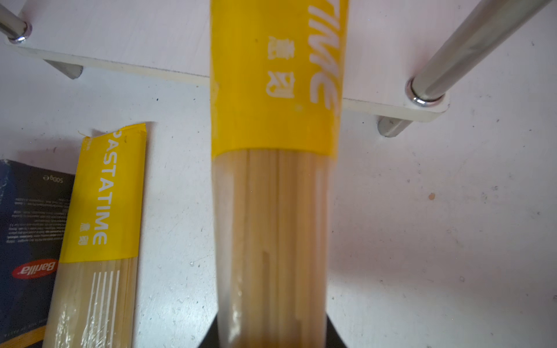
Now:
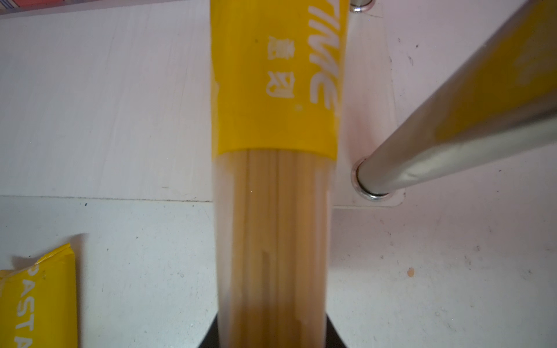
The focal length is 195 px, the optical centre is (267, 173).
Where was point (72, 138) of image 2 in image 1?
[170, 28]
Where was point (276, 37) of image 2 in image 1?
moved
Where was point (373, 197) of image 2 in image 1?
[422, 102]
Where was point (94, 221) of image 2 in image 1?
[164, 113]
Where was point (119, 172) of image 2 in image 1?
[208, 57]
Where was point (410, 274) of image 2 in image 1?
[431, 198]
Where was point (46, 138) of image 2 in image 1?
[147, 25]
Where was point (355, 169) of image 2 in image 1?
[409, 80]
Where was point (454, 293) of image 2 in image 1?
[467, 218]
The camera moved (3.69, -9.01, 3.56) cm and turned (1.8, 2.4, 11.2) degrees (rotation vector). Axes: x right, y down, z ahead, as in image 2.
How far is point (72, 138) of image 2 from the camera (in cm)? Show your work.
In image 1: (170, 28)
Lens distortion: small, but non-square pixels can throw off triangulation
Estimated depth ≈ 18.0 cm
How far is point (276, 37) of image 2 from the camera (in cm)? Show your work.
In image 1: it moved, so can't triangulate
Estimated depth ≈ 6.0 cm
